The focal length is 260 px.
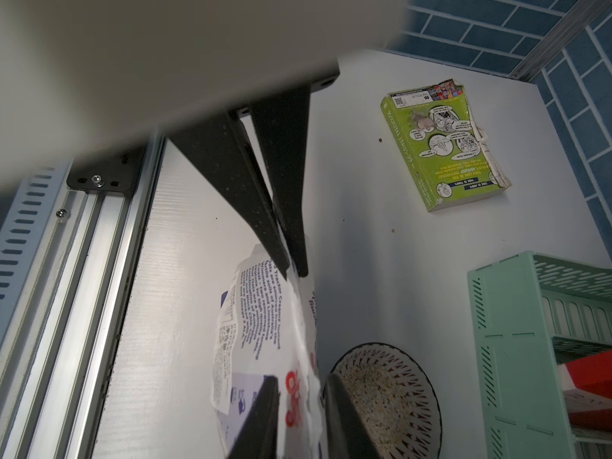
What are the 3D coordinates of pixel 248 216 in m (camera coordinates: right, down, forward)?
(-0.023, -0.005, 0.103)

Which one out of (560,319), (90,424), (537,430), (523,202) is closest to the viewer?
(90,424)

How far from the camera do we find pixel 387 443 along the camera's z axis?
25.3 centimetres

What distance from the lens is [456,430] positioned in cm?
29.3

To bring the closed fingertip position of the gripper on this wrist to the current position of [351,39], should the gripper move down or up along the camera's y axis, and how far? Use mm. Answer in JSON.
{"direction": "up", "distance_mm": 85}

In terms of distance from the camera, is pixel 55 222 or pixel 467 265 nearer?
pixel 55 222

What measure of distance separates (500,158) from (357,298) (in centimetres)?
38.2

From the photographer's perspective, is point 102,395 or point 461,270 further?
point 461,270

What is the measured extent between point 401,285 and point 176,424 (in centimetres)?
29.4

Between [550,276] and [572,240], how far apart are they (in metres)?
0.161

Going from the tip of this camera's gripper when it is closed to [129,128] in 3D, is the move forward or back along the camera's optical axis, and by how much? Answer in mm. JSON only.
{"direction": "back", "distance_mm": 44}

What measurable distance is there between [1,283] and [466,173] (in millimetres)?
591

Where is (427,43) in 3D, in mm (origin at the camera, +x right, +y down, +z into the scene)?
(256, -369, 572)

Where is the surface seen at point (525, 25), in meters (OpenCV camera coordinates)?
(0.442, -0.384, 0.553)

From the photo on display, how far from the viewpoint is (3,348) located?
0.230 m

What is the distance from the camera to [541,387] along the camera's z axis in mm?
253

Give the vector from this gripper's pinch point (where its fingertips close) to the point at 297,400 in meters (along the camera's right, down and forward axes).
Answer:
(0.000, 0.007, 0.002)

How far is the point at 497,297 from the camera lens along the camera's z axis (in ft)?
1.053

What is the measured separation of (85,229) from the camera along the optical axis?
0.284 meters

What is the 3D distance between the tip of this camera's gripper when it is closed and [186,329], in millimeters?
224

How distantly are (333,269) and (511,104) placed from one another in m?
0.524

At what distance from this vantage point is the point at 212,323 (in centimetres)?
28.0

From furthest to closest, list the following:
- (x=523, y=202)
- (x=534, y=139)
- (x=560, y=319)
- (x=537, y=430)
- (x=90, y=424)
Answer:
1. (x=534, y=139)
2. (x=523, y=202)
3. (x=560, y=319)
4. (x=537, y=430)
5. (x=90, y=424)

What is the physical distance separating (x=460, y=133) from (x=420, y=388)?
362 millimetres

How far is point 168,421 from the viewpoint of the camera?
23.8 cm

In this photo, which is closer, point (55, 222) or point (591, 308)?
point (55, 222)

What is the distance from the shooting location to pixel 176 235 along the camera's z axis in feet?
1.008
